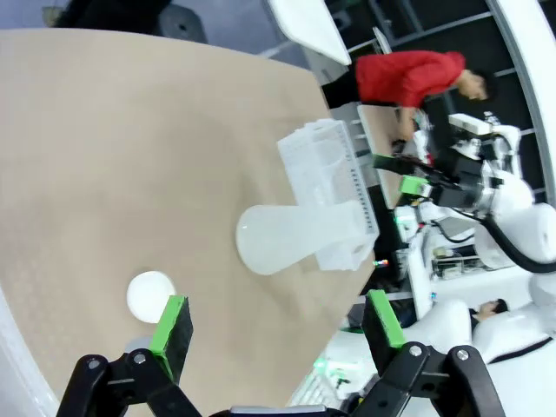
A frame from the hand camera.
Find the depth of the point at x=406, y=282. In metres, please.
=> 2.09 meters.
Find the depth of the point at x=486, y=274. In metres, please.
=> 3.79 meters.
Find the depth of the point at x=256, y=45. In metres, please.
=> 2.32 meters.
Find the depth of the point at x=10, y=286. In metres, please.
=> 0.19 meters.
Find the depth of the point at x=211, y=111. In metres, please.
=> 0.44 meters.
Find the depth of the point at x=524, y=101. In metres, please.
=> 2.99 meters.
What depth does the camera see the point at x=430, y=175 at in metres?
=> 0.41 meters.
